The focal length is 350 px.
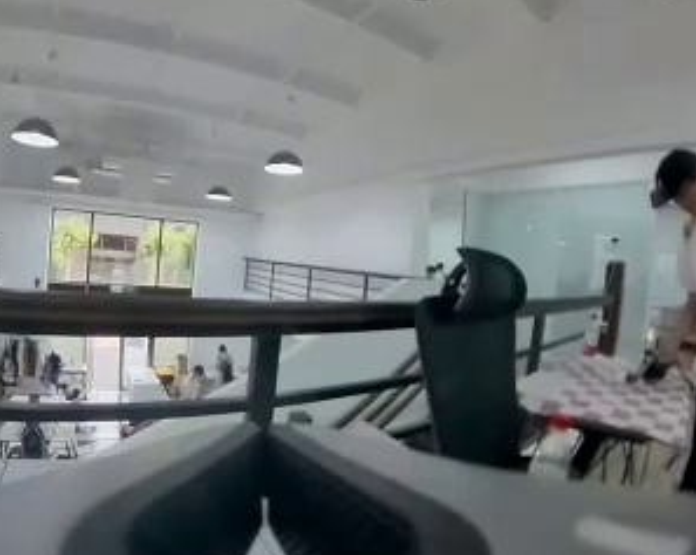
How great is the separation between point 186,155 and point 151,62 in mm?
2054

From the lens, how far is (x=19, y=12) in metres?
2.054

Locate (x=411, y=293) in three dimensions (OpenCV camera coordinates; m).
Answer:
(0.606, 0.158, 3.479)

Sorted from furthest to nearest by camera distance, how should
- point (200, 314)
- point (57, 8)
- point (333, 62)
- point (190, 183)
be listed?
point (190, 183) > point (333, 62) > point (57, 8) > point (200, 314)

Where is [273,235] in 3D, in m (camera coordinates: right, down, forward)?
(-1.270, -0.726, 5.957)

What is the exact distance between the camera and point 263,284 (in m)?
5.686

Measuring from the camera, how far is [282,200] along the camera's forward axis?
599.1cm

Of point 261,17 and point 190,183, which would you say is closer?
point 261,17

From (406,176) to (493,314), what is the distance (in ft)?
11.648

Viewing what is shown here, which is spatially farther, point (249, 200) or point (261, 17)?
point (249, 200)

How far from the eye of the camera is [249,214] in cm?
587.3

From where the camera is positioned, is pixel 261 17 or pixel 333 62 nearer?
pixel 261 17

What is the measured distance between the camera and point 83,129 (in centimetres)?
418.8

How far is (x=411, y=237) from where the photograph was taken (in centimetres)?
460.0

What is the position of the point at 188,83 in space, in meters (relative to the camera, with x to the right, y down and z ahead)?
(-2.010, -2.617, 3.947)

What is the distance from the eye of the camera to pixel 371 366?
2.516 m

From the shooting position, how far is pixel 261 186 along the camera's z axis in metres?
6.301

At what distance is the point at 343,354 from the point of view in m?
2.505

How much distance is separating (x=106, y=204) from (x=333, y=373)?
477.6cm

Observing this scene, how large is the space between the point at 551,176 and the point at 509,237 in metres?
1.066

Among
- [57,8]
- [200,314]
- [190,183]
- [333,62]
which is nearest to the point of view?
[200,314]

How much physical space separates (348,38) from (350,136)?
1556 mm

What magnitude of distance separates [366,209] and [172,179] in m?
3.246
